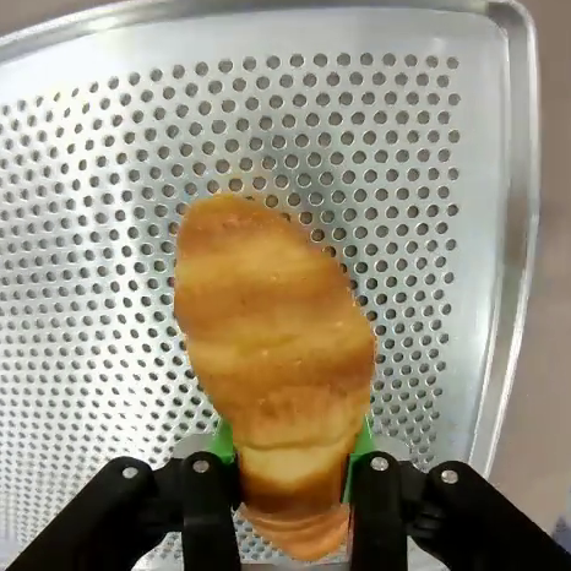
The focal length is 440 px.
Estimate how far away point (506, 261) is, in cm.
16.7
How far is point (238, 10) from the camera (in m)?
0.131
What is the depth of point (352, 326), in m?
0.112
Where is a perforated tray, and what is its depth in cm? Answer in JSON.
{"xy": [353, 105], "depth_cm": 14.6}
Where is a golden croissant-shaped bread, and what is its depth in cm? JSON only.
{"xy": [279, 337], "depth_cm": 10.5}
